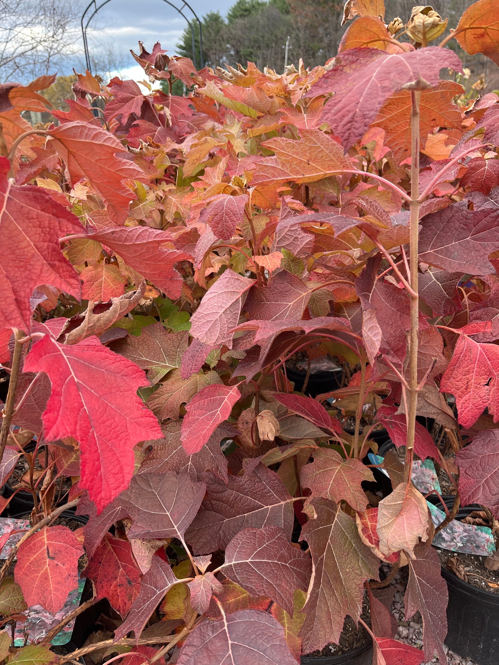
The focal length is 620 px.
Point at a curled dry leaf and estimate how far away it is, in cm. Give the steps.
Pixel: (402, 520)
Edges: (396, 551), (410, 482)
Apparent size = √((410 − 396)² + (551 − 482)²) = 70 px
Real size ≈ 8.4 cm
Depth = focal length × real size / apparent size = 620 × 8.4 / 70 = 74.4 cm
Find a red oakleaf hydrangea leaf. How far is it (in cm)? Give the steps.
Pixel: (94, 411)
Edges: (48, 335), (125, 487)
Apparent size = √((125 − 48)² + (487 − 335)²) = 170 px
Real size ≈ 17.9 cm
Depth = focal length × real size / apparent size = 620 × 17.9 / 170 = 65.3 cm
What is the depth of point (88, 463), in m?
0.642
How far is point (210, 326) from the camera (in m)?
0.814
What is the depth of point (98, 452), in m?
0.647
